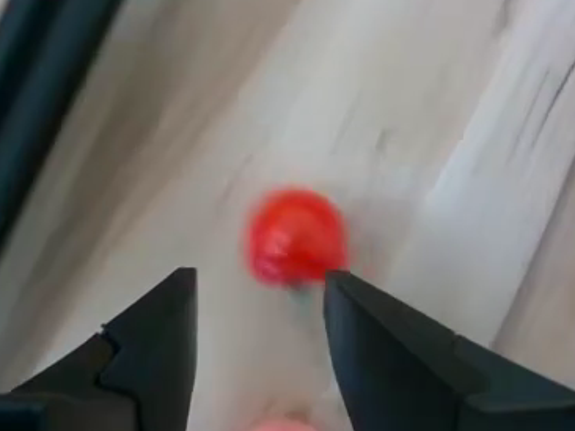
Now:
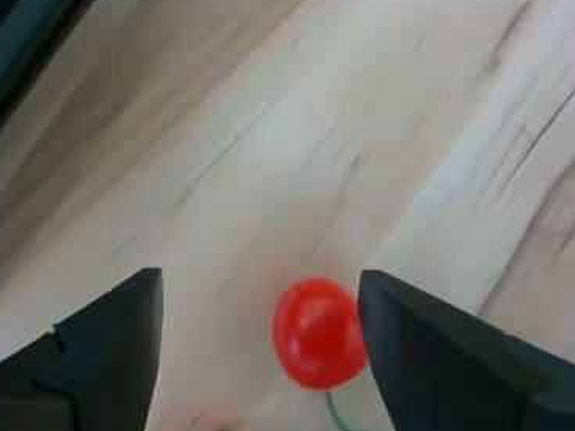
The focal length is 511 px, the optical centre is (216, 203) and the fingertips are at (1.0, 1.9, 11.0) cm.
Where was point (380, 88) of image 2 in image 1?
[396, 62]
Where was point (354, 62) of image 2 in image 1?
[365, 42]
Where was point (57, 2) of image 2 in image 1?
[80, 37]
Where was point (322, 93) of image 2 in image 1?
[339, 78]
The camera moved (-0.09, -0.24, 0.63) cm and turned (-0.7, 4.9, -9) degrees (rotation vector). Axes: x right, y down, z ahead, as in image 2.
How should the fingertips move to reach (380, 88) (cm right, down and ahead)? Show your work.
In image 1: (396, 62)
Lens distortion: small
Corrected for the turn = (396, 62) rotated by (0.7, -4.9, 9) degrees = (368, 85)
Shift in x = 368 − 380 = -12 px
Pixels from centre = 368 − 216 = 152 px
Depth = (focal length × move right − pixels from centre × move ahead) / shift = (511 × (-0.09) − 152 × 0.63) / (-12) = (-45.99 − 95.76) / (-12) = -141.75 / (-12) = 11.8 cm
Right of the camera = (x − centre x) × depth / focal length = (380 − 216) × 11.8 / 511 = 3.8 cm
Down from the camera = (y − centre y) × depth / focal length = (88 − 203) × 11.8 / 511 = -2.7 cm
Offset = (right, down, depth) − fingertips = (3.8, -2.7, 11.8) − (1.0, 1.9, 11.0) = (2.8, -4.6, 0.8) cm
Between the fingers? no
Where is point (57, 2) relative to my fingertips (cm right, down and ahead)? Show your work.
In image 1: (80, 37)
Lens distortion: small
Corrected for the turn = (80, 37) rotated by (0.7, -4.9, 9) degrees = (61, 3)
Shift in x = 61 − 57 = 4 px, too small to triangulate
Estimated depth ≈ 10.8 cm
Right of the camera = (x − centre x) × depth / focal length = (57 − 216) × 10.8 / 511 = -3.4 cm
Down from the camera = (y − centre y) × depth / focal length = (2 − 203) × 10.8 / 511 = -4.2 cm
Offset = (right, down, depth) − fingertips = (-3.4, -4.2, 10.8) − (1.0, 1.9, 11.0) = (-4.4, -6.1, -0.2) cm
Between the fingers? no
